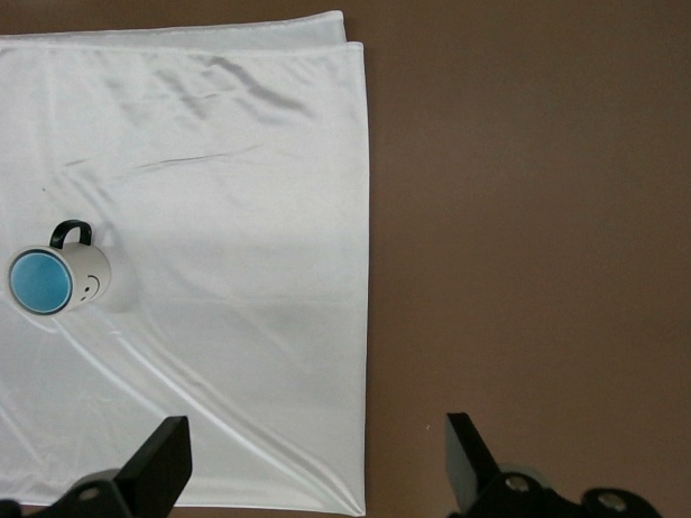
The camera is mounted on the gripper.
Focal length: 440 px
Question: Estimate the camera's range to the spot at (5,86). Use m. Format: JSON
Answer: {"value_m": 0.594}

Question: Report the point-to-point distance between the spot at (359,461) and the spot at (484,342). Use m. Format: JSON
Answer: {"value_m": 0.258}

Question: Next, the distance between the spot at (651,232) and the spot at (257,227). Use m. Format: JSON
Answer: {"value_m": 0.527}

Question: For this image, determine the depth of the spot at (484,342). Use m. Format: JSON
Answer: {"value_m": 0.606}

